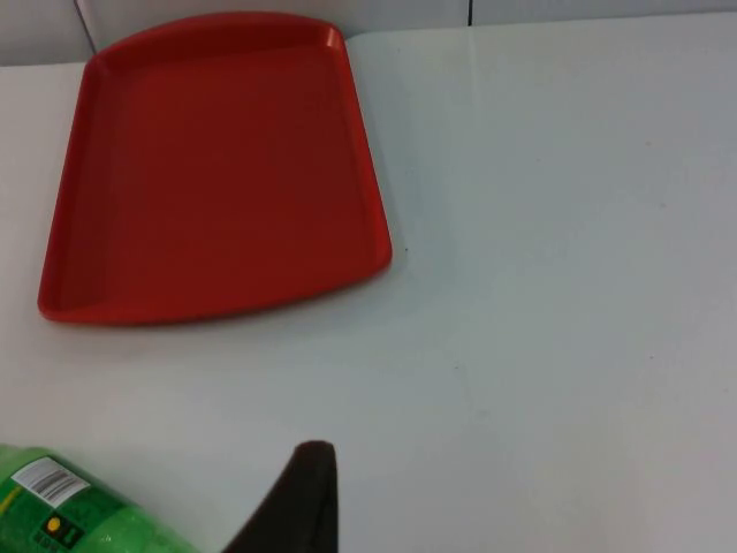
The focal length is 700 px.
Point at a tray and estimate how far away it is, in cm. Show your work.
Location: (214, 163)
Edge pixels: (59, 189), (366, 142)
Apparent size = sqrt((366 - 59)**2 + (189 - 142)**2) = 311 px
Real size ~ 25.6 cm
Distance = focal length * real size / apparent size = 700 * 25.6 / 311 = 57.6 cm
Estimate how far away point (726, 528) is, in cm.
38.0
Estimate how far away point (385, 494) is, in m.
0.405
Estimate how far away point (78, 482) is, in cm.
37.1
